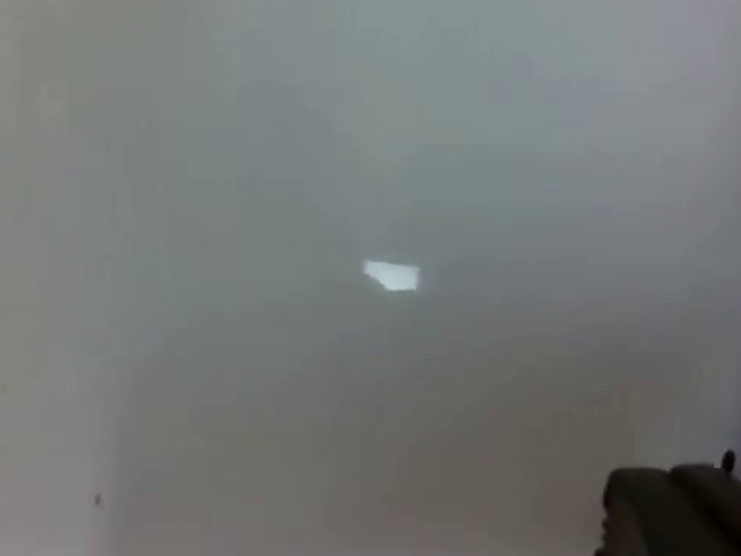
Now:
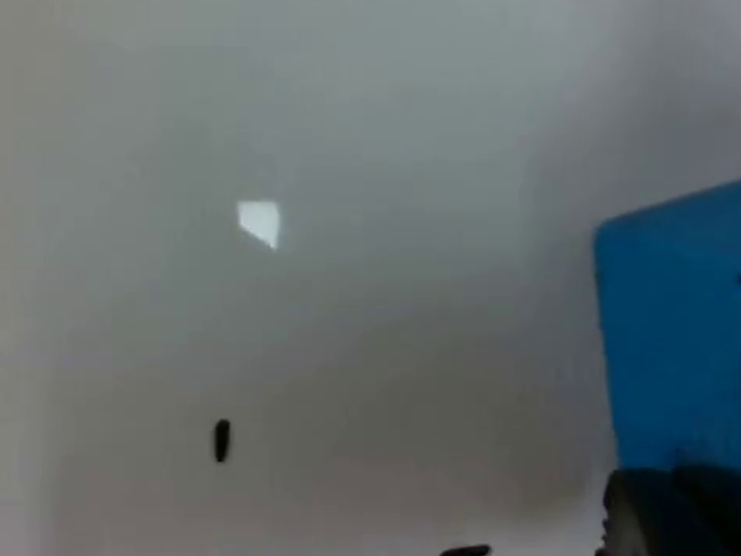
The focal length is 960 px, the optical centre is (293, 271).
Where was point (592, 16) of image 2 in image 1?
out of view
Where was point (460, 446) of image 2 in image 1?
out of view
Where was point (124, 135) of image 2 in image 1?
[671, 204]
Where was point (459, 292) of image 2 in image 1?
out of view
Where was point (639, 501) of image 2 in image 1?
on the gripper
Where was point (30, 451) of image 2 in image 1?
[566, 468]
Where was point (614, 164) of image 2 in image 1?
out of view
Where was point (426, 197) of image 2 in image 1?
out of view
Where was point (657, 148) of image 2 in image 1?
out of view
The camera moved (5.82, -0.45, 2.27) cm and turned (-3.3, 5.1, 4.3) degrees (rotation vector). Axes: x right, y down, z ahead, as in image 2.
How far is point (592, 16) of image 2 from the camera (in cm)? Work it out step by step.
Same point in image 1: out of view, so can't triangulate
Depth by eye ~ 13.3 cm
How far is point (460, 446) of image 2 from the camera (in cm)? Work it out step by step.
Same point in image 1: out of view, so can't triangulate
Depth by eye ~ 13.6 cm
